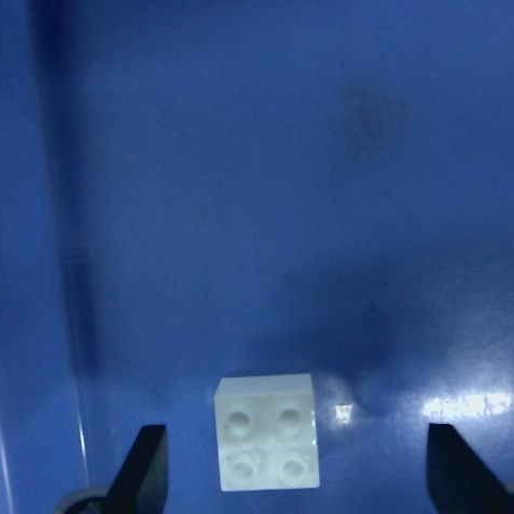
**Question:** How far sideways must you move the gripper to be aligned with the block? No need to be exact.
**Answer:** left 1 centimetre

